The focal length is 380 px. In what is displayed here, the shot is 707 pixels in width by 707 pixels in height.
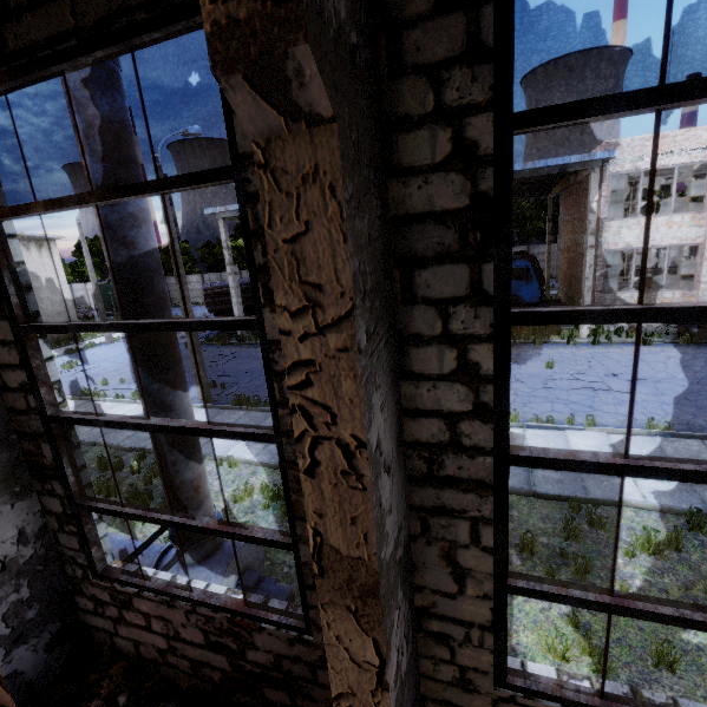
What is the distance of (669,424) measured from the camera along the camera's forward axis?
1005cm

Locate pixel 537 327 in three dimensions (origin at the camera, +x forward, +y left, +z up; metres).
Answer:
(20.73, -10.19, 1.45)

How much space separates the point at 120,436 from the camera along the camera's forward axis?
12619mm

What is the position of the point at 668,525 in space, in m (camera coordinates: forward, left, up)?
(6.79, -5.66, -3.09)

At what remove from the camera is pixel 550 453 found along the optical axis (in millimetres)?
2477

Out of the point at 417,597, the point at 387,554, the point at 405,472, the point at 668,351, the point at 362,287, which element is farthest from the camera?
the point at 668,351

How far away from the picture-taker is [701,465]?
2.21 metres

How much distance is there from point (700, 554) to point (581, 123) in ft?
24.9

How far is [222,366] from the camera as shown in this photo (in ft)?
63.9

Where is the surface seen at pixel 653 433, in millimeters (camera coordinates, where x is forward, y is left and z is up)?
(9577, -7641, -2038)

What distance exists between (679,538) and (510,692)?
5.10 meters

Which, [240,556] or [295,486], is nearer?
[295,486]

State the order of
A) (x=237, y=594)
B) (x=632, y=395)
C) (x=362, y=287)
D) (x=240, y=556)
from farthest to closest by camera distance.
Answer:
(x=632, y=395), (x=240, y=556), (x=237, y=594), (x=362, y=287)

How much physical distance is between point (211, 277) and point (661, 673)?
48.2 m

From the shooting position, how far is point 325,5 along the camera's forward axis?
1.37 metres

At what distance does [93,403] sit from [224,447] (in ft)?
28.1

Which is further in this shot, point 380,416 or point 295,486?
point 295,486

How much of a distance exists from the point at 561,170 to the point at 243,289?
20519 mm

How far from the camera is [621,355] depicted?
15461 millimetres

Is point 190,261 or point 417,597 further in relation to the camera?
point 190,261

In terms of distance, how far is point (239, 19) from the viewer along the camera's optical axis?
1.30 m

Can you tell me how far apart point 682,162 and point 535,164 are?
6536mm

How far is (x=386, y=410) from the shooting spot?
7.35 ft
